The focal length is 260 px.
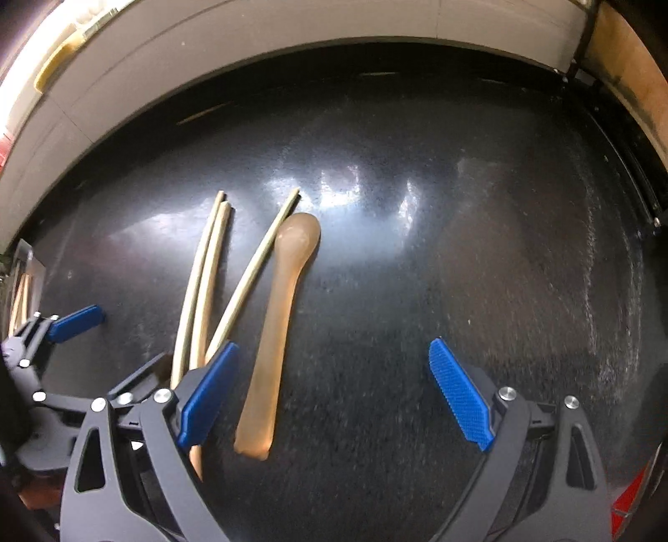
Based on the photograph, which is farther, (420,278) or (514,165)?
(514,165)

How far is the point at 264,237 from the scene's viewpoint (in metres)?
0.161

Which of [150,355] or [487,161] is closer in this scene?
[150,355]

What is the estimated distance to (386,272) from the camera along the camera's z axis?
147 millimetres

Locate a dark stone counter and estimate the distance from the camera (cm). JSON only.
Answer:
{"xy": [418, 292], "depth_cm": 14.2}

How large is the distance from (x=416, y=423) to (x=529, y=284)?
114mm

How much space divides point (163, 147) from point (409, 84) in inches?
10.86

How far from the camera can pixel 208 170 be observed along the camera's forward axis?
190mm

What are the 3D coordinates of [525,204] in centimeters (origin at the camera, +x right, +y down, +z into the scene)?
(14.5, -5.4, 15.3)

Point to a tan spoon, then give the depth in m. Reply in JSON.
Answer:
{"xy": [272, 334], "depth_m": 0.138}

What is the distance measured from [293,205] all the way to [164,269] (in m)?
0.110

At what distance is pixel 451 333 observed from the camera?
0.132m

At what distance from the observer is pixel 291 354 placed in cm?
13.8

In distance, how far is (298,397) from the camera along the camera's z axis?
0.130 metres

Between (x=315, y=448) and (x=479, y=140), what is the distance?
259 mm

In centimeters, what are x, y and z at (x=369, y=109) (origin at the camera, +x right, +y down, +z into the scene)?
(3.0, -14.8, 19.4)

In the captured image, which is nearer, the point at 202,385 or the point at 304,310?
the point at 202,385

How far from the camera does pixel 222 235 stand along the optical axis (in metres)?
0.162

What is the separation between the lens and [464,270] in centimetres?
14.3
